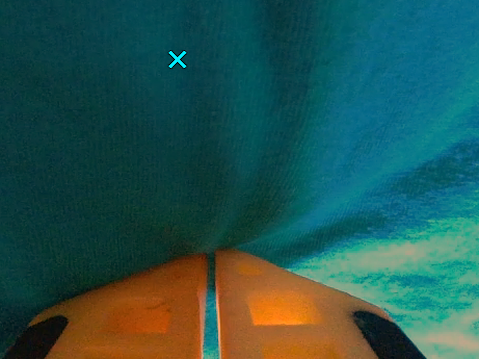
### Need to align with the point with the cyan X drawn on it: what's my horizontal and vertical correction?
Slide 0.6 cm to the left and 5.3 cm up.

